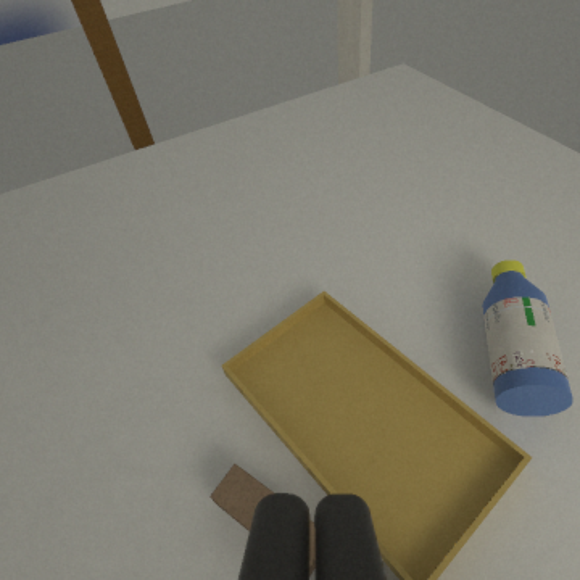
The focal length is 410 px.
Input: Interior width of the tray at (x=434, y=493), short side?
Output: 121 millimetres.
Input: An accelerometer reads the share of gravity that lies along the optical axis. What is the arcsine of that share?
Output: 49 degrees.
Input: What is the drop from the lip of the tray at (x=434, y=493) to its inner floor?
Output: 14 millimetres.
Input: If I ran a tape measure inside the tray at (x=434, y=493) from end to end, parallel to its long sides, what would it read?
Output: 223 millimetres.
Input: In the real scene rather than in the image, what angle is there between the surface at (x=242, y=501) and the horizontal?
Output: 0 degrees.
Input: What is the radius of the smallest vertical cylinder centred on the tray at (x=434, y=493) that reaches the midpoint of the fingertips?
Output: 131 millimetres.
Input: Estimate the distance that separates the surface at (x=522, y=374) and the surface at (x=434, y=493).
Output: 113 millimetres.
